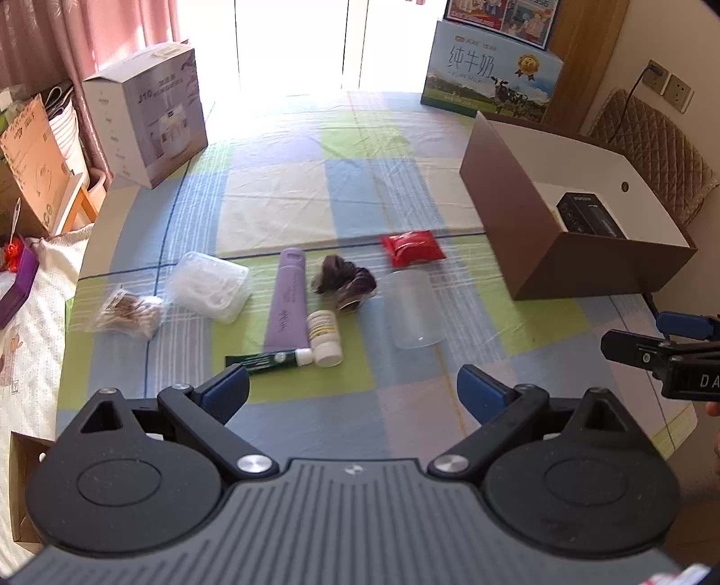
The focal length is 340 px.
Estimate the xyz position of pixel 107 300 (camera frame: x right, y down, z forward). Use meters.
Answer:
(-0.272, 0.016, 0.299)

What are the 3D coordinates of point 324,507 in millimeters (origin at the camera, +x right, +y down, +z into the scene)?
(-5, 39, 49)

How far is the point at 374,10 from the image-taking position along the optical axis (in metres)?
1.25

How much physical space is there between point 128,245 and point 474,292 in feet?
1.45

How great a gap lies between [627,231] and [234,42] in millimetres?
1721

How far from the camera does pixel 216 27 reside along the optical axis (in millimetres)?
1127

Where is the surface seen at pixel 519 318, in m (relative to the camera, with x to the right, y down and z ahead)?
(0.194, 0.038, 0.358)

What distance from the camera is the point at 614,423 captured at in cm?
6.7

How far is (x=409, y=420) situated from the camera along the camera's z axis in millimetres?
283

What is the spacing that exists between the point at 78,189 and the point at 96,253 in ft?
3.23

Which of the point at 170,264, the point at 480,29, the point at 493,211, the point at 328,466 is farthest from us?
the point at 480,29

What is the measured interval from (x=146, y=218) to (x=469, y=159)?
47.9cm

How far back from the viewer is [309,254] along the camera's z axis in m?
0.39

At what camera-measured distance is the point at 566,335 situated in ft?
1.14

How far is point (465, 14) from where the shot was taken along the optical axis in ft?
1.59

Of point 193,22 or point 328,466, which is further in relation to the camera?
point 193,22

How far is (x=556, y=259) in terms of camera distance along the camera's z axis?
0.31m

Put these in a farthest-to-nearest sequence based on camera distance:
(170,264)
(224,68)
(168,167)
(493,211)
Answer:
(224,68) → (168,167) → (493,211) → (170,264)

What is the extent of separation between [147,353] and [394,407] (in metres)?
0.25

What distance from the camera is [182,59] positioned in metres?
0.35

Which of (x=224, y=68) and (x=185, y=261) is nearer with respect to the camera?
(x=185, y=261)

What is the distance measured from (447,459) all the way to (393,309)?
27.9 cm

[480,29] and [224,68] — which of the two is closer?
[480,29]
